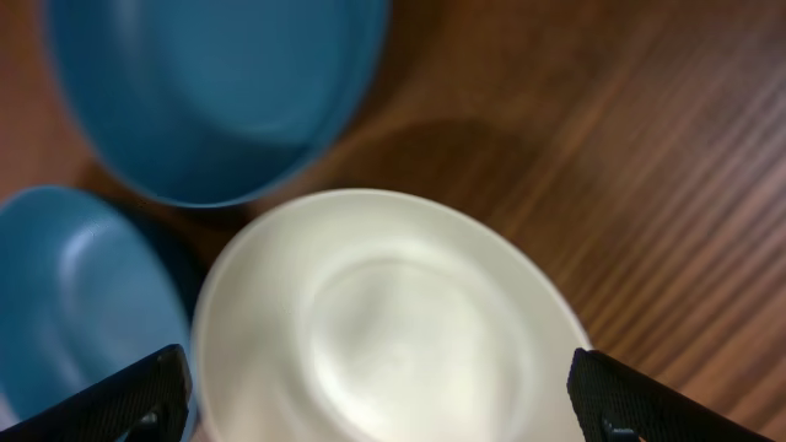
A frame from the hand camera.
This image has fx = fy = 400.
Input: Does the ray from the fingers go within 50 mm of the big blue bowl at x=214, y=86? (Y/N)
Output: N
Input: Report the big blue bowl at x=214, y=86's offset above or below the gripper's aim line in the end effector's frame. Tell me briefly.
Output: Move the gripper 43 mm up.
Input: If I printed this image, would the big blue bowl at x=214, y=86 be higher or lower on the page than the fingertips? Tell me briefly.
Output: The big blue bowl at x=214, y=86 is higher in the image.
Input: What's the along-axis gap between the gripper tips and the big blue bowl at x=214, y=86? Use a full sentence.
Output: Counting only the direction the gripper points, the big blue bowl at x=214, y=86 is ahead of the jaw tips by 195 mm.
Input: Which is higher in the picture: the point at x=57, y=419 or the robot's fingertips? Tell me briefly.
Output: In the picture, the robot's fingertips appear higher than the point at x=57, y=419.
